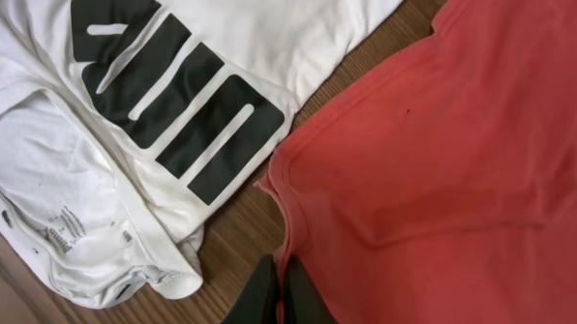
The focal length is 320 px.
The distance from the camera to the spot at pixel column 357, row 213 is 9 inches.
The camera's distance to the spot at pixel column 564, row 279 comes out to 9 inches.
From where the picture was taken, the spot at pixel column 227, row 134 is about 9 inches away.
